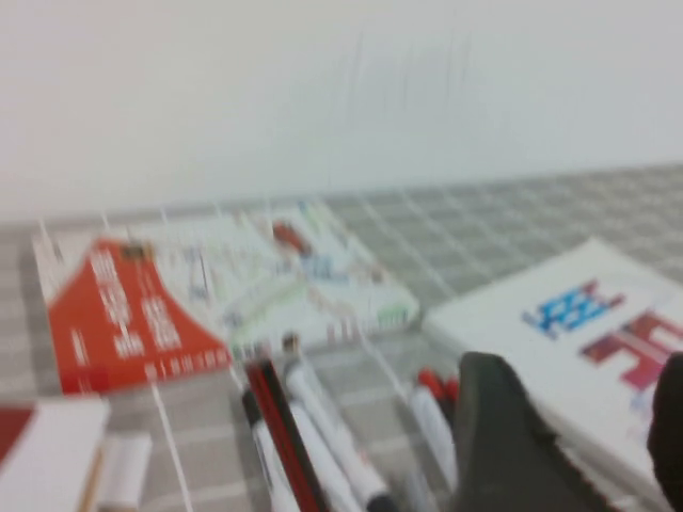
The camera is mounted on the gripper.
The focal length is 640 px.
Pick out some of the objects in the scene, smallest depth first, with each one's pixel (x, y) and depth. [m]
white marker: [282, 497]; 0.315 m
red and white book: [49, 449]; 0.320 m
white marker: [336, 488]; 0.322 m
white marker: [368, 486]; 0.324 m
white marker: [429, 416]; 0.375 m
red and white book: [130, 305]; 0.431 m

